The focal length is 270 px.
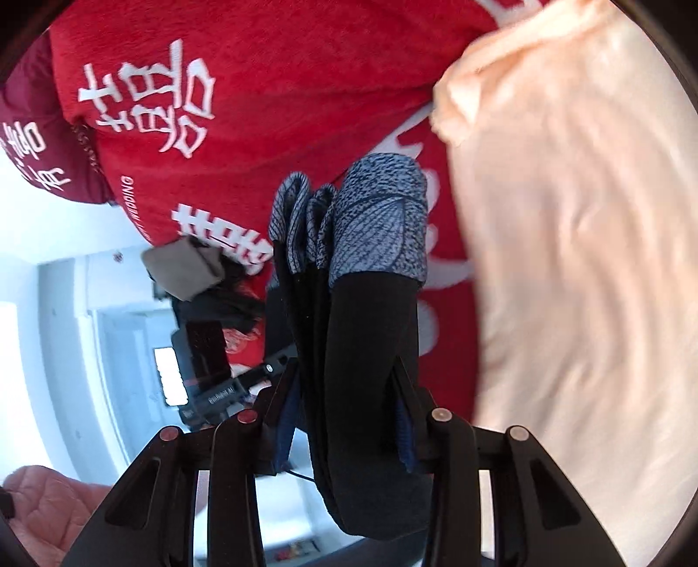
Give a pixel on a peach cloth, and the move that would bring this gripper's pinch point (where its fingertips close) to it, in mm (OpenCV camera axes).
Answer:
[567, 261], offset (130, -57, -14)

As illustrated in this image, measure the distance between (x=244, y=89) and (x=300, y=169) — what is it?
151 mm

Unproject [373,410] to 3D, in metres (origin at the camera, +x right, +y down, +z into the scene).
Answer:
(0.012, 0.044, 0.097)

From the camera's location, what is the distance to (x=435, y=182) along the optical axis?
22.4cm

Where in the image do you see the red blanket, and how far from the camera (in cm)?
(261, 87), 19.9 cm

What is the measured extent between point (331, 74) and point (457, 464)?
0.875ft

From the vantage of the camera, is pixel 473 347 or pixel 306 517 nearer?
pixel 473 347

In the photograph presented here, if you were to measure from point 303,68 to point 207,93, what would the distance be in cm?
14.0

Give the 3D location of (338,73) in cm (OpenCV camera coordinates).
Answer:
(-0.3, -19.2, 17.3)

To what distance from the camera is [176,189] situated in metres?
0.465

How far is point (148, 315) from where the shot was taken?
245.8 centimetres

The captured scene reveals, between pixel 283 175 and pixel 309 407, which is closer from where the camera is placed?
pixel 309 407

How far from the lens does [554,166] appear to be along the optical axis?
0.115 metres

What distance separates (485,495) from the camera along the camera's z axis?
0.103m

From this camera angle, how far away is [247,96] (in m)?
0.213

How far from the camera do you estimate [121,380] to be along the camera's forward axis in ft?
7.440

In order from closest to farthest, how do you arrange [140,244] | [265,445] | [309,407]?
[265,445], [309,407], [140,244]

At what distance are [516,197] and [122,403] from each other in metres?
3.728

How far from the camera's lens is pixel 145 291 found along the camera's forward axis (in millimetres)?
2166
